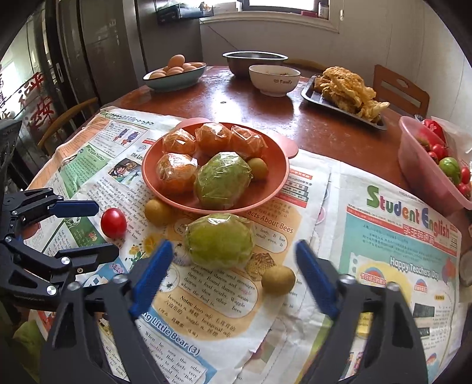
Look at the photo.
Prompt: Does the plastic-wrapped green fruit located at (218, 240) measure wider than 0.083 m across?
Response: No.

Prompt: What is the distance between the camera and the white bowl located at (274, 80) in metres? Number only.
Response: 0.299

Prompt: Which is at a greater distance from the camera, the orange plate or the plastic-wrapped green fruit located at (218, 240)?
Response: orange plate

